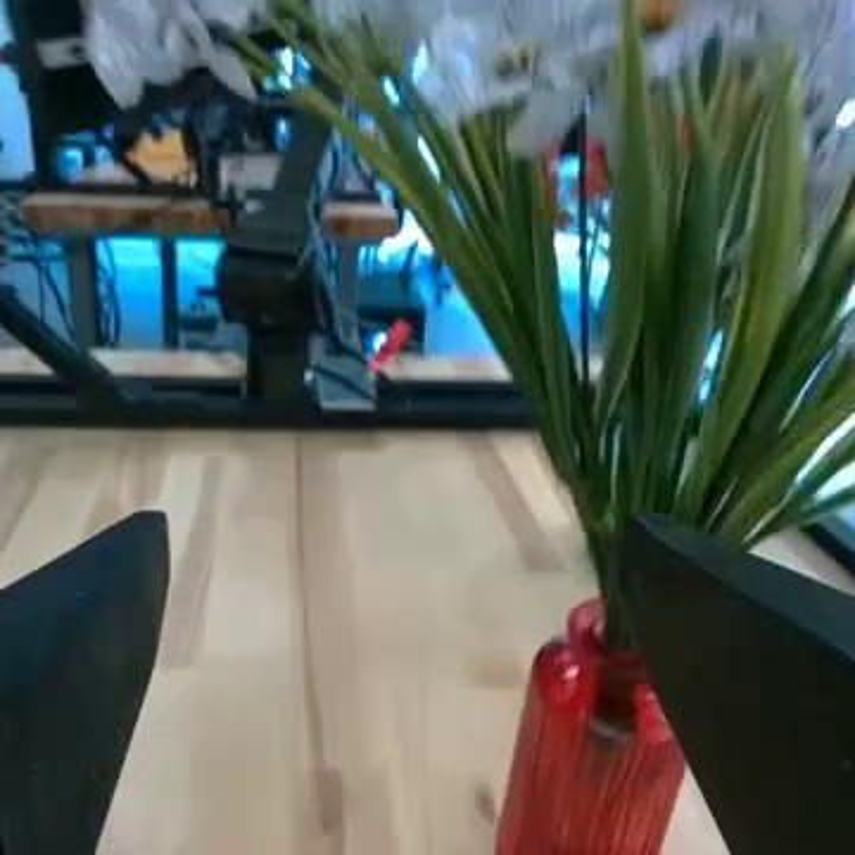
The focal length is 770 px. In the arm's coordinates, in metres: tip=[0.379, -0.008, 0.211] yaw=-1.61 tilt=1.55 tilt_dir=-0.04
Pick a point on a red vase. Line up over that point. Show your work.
Red vase: pixel (597, 763)
Where the gripper would land: below the picture
Offset right in the picture ~ 0.068 m
Offset up in the picture ~ 0.070 m
Picture right, in the arm's axes = (cos(yaw), sin(yaw)) = (cos(-1.61), sin(-1.61)) = (-0.039, -0.999)
Picture up, in the arm's axes = (-sin(yaw), cos(yaw)) = (0.999, -0.039)
Move = offset right * picture right + offset up * picture up = 0.068 * (-0.039, -0.999) + 0.070 * (0.999, -0.039) = (0.067, -0.071) m
New position = tip + move = (0.379, -0.008) + (0.067, -0.071) = (0.446, -0.079) m
Distance to move = sqrt(0.067**2 + (-0.071)**2) = 0.098 m
Lined up to begin with (within 0.02 m)? 0.098 >= 0.02, so no
